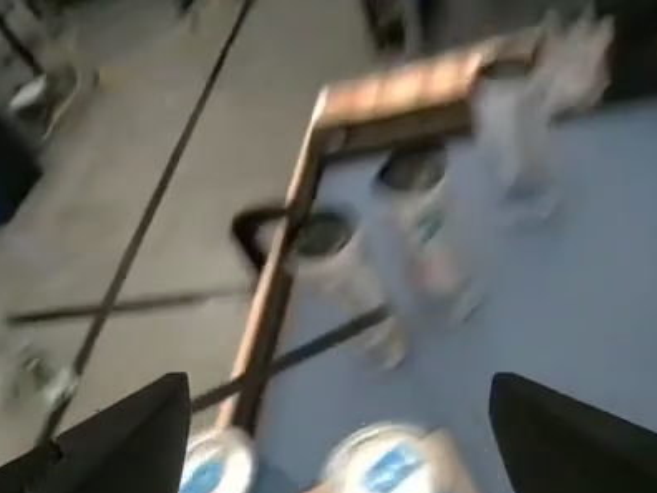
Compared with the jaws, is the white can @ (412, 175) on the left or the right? From the hand's current position, the white can @ (412, 175) is to the right.
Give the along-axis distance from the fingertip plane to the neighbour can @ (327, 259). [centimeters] Ignoring sideways offset, the neighbour can @ (327, 259) is ahead of the fingertips along the gripper's pointing direction by 27.9 cm.
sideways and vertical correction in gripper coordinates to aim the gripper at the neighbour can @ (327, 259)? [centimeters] In the gripper's own frame, pointing the fingers straight at the neighbour can @ (327, 259) calls for a shift of 1.5 cm to the right and 4.7 cm down.
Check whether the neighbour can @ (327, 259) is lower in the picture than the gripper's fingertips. No.
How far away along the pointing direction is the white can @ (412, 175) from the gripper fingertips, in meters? In the pointing direction, the distance still to close between the jaws and the white can @ (412, 175) is 0.321 m.
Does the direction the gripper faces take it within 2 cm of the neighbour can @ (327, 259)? No
